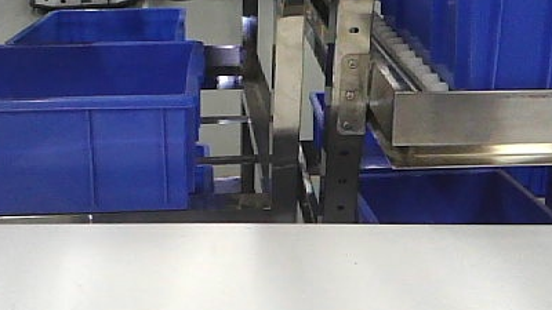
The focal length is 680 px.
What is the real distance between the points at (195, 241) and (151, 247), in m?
0.054
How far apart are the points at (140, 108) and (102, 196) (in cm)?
14.7
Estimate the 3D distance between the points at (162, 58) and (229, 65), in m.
0.500
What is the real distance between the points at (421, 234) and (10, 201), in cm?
56.1
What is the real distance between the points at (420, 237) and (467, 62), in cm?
22.6
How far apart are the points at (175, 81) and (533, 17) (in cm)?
64.7
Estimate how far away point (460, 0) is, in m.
0.816
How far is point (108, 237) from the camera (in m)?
0.840
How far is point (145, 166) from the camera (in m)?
0.941
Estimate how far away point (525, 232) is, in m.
0.855
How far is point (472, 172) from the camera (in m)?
1.456
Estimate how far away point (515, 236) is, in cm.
85.0
